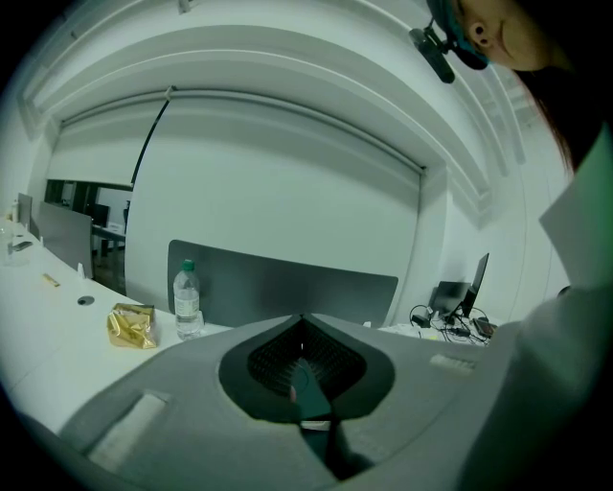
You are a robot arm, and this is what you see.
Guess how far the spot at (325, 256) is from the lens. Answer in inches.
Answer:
28.8 inches
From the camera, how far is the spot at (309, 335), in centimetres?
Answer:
8.9 centimetres
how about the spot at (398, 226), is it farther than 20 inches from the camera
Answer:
yes
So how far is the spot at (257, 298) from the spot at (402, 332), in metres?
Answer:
0.634 metres
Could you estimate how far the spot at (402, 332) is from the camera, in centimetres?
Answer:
51.4 centimetres
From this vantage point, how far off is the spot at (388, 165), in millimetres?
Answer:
797 millimetres
